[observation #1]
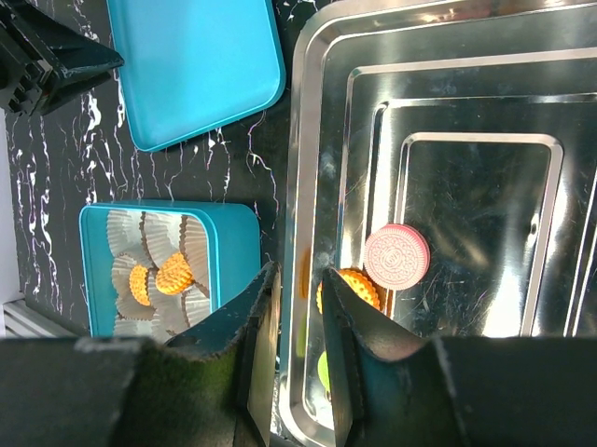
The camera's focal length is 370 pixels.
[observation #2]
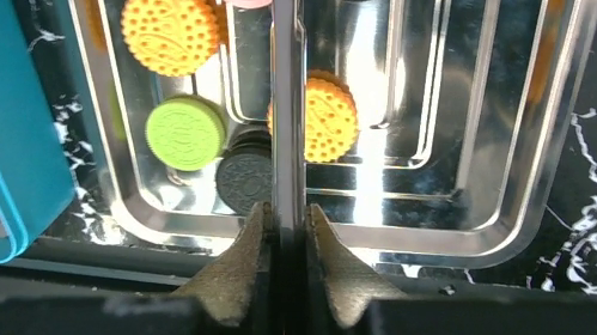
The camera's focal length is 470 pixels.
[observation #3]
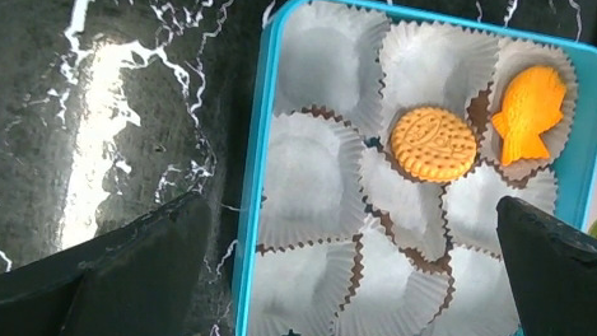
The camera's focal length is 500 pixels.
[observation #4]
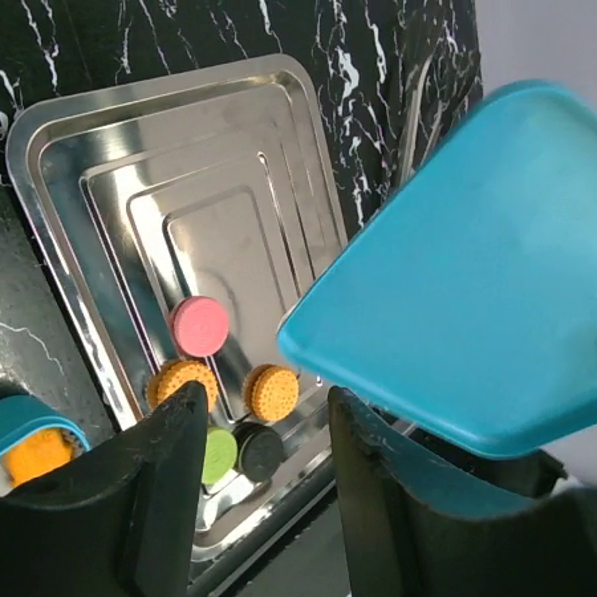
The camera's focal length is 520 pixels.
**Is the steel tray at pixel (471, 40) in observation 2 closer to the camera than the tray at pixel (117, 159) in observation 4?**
Yes

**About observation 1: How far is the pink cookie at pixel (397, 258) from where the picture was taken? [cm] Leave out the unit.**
24.9

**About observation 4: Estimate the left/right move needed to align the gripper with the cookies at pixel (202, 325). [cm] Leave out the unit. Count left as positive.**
+5.4

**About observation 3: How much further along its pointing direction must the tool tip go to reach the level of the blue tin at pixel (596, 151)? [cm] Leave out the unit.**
9.3

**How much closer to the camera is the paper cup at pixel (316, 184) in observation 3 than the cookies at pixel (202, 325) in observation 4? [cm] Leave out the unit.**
11.8

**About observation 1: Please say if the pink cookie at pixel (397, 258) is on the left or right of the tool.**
right

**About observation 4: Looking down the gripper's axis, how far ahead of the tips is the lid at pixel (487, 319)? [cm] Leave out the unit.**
7.0

